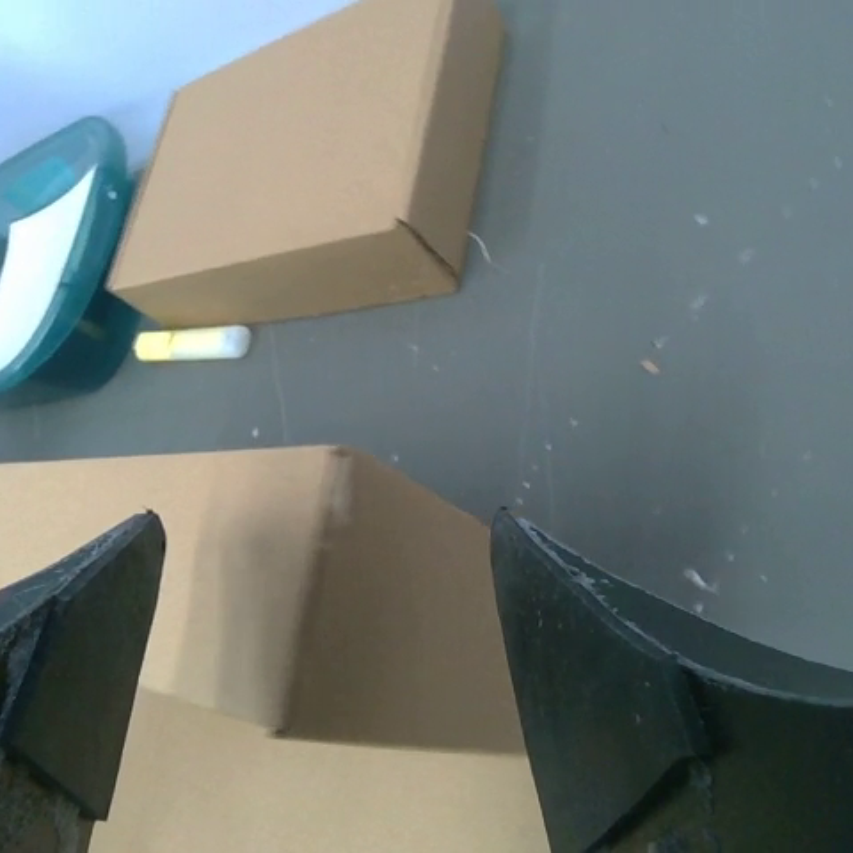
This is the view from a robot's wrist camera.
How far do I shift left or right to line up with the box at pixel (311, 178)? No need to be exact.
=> left 14 mm
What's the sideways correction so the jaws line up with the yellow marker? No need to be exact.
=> left 76 mm
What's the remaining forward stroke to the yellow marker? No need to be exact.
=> 277 mm
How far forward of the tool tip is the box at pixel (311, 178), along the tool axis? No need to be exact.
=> 290 mm
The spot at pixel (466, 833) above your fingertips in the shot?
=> no
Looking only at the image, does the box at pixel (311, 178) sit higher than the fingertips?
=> yes
